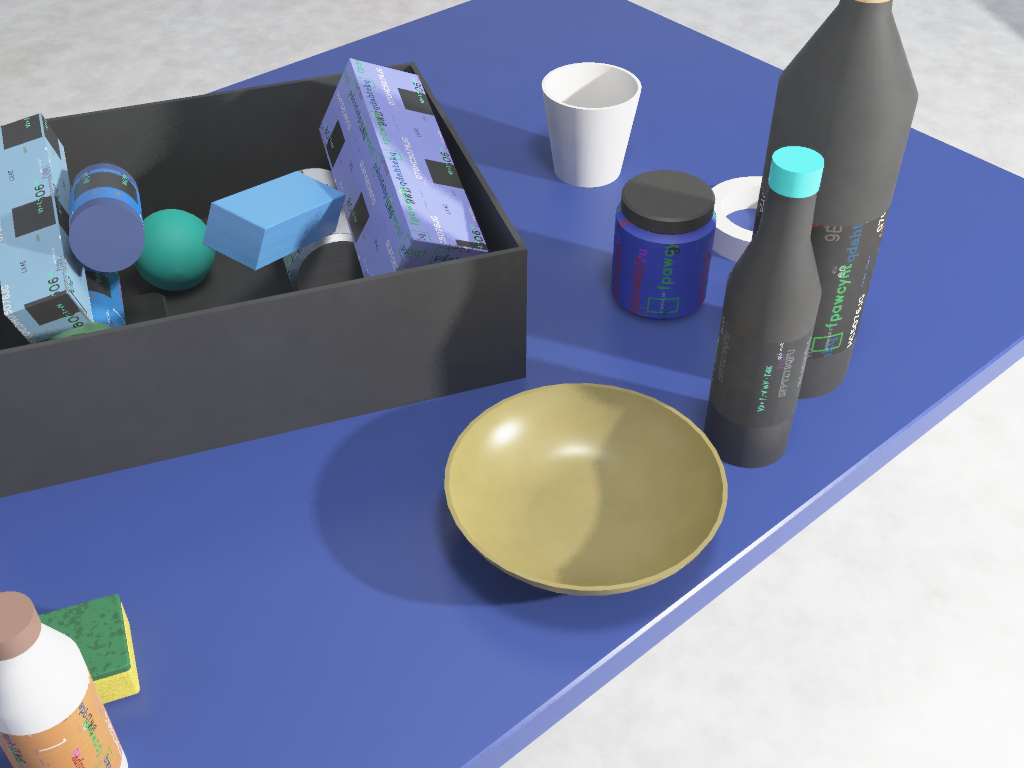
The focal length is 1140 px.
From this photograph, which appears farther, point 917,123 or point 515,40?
point 917,123

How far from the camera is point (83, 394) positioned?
2.466 feet

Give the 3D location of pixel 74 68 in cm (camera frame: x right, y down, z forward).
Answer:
(-110.4, -79.6, 288.0)

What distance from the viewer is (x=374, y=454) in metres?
0.81

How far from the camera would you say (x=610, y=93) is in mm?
1081

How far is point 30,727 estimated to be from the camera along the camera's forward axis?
54.8 centimetres

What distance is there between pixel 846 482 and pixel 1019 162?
6.658 ft

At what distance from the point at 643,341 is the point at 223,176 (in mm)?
404

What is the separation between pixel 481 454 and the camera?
78.0 centimetres

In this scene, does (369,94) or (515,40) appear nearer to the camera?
(369,94)

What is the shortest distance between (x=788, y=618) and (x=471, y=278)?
1015 millimetres

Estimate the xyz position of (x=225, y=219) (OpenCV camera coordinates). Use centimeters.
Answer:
(-19.7, -11.3, 78.4)

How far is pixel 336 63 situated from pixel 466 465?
2.184 feet

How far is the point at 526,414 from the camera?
0.80 meters

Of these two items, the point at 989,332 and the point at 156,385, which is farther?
the point at 989,332

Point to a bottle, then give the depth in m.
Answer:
(105, 218), 0.780 m

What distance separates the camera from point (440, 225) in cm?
82.3

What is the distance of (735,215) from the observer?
3.415 feet
